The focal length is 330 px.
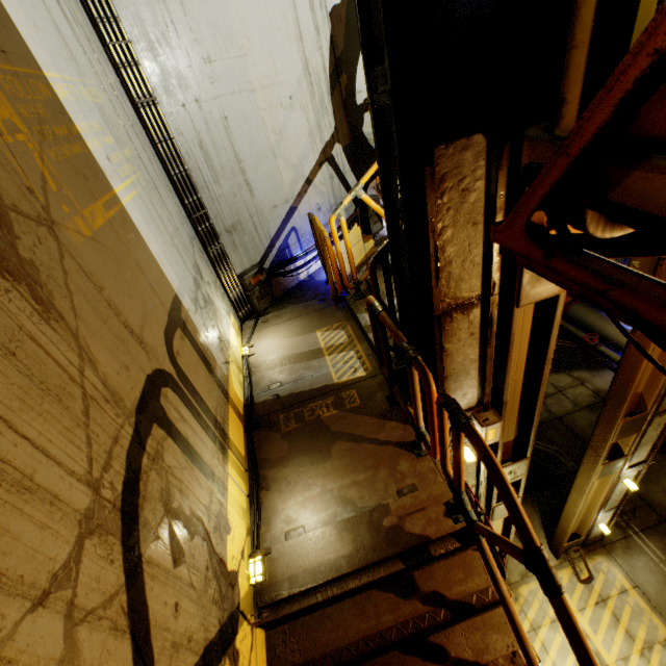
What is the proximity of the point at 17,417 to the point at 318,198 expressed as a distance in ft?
21.0

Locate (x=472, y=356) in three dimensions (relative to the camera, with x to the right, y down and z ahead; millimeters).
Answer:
(1292, 216, 3074)

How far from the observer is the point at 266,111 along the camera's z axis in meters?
5.49

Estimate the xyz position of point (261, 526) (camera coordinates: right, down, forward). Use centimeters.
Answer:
(-68, 183, 316)

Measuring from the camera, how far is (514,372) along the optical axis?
11.5 feet

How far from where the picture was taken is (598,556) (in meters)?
7.07

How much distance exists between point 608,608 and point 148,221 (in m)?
10.1

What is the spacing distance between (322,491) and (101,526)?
213 centimetres

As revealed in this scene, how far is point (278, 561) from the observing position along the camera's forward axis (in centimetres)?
289

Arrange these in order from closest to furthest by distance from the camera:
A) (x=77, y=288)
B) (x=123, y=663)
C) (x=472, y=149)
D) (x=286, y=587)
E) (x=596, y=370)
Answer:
(x=123, y=663) → (x=77, y=288) → (x=472, y=149) → (x=286, y=587) → (x=596, y=370)

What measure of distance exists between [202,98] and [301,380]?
13.9 feet

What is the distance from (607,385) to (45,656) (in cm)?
1296

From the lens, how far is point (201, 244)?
525cm

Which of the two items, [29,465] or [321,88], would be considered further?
[321,88]

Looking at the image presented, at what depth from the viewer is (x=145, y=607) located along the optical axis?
1.59 metres

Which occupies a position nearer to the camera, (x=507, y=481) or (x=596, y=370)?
(x=507, y=481)

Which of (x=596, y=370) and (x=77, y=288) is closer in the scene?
(x=77, y=288)

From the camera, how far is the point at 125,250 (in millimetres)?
2645

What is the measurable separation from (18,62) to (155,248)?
58.8 inches

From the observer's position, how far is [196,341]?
3518 millimetres

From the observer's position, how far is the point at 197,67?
15.0 feet

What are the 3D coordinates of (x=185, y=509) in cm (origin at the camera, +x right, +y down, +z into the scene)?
(-99, 118, 223)

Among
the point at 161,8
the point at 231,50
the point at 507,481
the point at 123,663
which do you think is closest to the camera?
the point at 123,663
